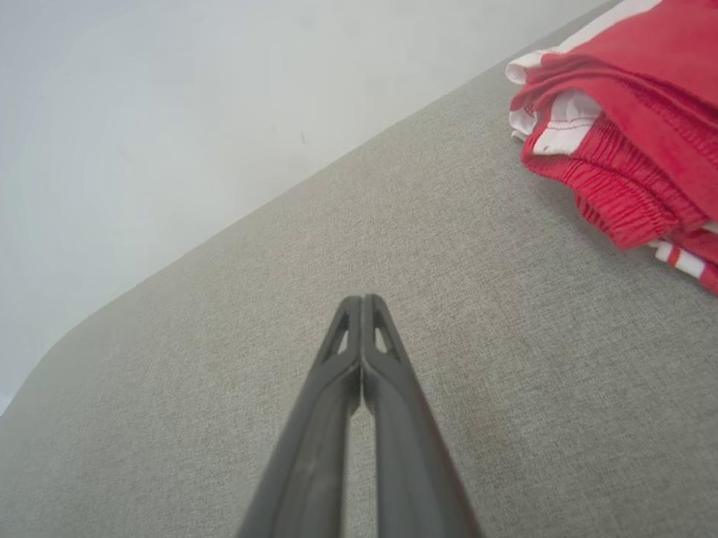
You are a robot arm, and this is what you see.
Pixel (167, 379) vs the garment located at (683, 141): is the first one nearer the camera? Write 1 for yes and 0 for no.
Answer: 0
